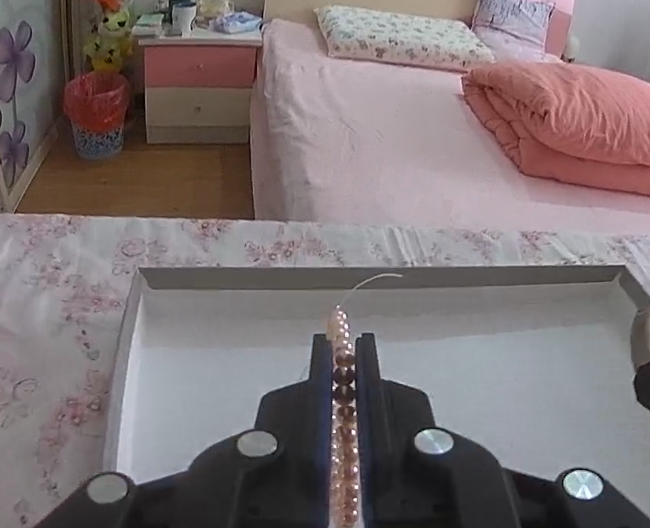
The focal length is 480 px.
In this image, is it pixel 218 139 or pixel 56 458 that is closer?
pixel 56 458

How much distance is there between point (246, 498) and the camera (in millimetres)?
67

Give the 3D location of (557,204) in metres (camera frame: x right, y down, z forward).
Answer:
(0.555, -0.136, 1.055)

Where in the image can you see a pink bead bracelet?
[345,449]

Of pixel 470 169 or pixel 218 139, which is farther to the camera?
pixel 218 139

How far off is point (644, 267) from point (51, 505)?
1.514 ft

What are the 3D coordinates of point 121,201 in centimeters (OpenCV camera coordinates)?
(-69.2, -20.3, 152.9)

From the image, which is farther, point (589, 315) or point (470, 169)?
point (470, 169)

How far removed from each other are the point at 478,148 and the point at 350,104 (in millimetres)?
369

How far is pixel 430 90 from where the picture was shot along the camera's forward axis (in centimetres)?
146.6

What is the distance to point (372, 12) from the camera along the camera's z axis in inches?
69.73

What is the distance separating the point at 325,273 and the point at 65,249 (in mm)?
177

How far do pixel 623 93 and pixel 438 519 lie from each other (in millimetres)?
1400

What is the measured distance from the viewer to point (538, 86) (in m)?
1.083

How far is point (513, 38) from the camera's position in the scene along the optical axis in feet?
6.073

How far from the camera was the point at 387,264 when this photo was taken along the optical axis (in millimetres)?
325

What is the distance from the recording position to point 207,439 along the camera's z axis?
0.206 m

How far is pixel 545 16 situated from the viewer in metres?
1.865
